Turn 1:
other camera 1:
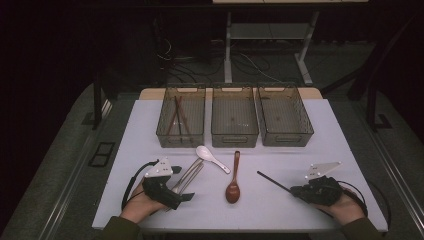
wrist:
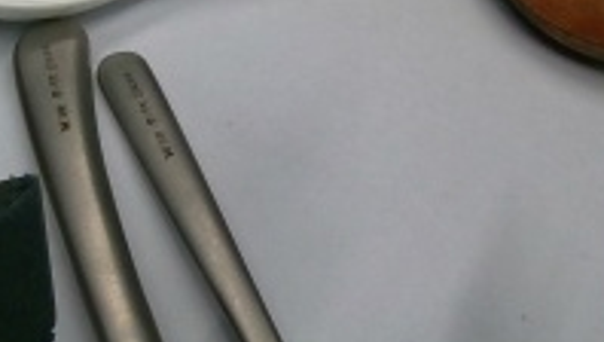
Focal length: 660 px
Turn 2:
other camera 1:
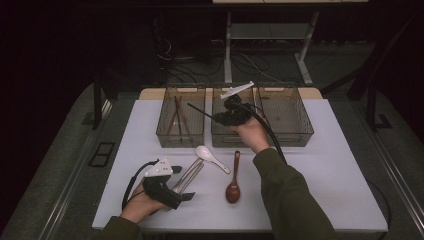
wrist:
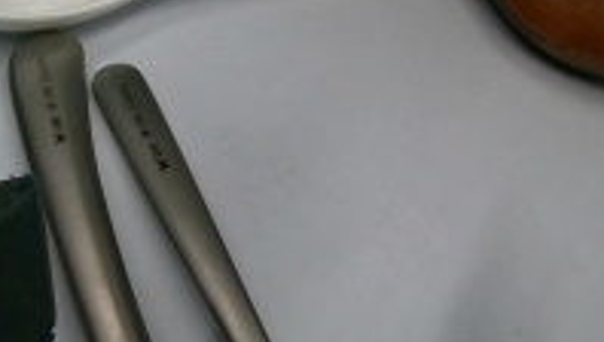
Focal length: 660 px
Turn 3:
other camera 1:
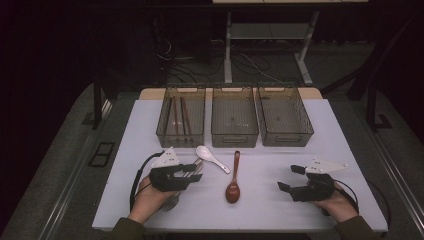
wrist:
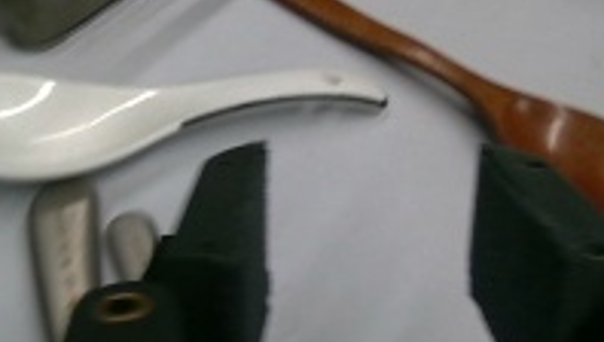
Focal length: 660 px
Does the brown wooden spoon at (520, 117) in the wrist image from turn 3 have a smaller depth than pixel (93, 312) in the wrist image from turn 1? no
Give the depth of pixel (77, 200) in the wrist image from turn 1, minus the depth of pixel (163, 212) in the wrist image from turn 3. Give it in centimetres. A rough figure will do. -4
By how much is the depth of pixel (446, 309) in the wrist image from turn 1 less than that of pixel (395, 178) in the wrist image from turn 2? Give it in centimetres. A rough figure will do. 2
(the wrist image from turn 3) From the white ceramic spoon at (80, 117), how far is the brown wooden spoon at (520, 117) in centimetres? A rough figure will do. 13
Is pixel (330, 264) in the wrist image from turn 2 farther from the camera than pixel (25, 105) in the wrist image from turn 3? no
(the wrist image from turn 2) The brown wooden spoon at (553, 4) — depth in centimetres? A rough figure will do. 20
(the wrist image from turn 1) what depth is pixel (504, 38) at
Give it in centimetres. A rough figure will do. 19
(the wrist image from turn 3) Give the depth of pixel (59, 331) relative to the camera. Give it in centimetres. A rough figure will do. 16
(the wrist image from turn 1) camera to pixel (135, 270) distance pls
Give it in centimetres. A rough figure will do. 14
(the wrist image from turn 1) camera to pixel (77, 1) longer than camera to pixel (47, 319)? yes
